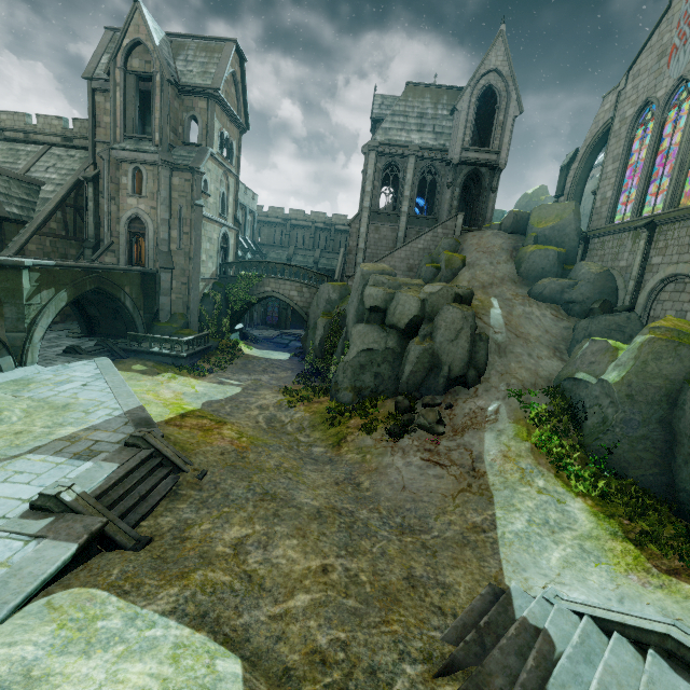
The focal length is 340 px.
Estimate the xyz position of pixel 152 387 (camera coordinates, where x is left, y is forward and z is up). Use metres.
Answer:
(10.30, 18.47, -2.28)

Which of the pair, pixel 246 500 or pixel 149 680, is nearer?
pixel 149 680

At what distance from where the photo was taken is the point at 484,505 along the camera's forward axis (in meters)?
11.0

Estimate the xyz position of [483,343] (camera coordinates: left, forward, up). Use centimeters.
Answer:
(-640, 1593, 7)

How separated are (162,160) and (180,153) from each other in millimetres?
1991

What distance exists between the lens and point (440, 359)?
1631cm

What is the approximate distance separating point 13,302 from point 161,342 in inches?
312

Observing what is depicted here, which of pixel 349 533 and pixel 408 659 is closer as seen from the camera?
pixel 408 659

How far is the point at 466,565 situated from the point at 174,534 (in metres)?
7.37

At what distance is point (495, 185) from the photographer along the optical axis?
28.9 m

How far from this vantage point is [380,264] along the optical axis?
23188 millimetres

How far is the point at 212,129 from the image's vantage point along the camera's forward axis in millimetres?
25328

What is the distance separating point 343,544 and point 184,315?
2209 centimetres

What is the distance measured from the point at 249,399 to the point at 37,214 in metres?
20.8

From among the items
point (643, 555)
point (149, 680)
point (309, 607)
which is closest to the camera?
point (149, 680)

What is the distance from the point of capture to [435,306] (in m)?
17.1

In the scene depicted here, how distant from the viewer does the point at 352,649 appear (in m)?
6.28

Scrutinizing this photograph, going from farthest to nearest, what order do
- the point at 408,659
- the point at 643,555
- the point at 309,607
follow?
the point at 643,555 > the point at 309,607 > the point at 408,659

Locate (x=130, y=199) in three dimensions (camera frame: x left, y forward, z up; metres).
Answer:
(15.29, 24.66, 10.36)

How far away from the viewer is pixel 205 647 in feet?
18.9

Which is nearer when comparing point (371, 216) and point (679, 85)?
point (679, 85)

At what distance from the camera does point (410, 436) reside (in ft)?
47.4

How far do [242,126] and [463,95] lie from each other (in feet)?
60.5
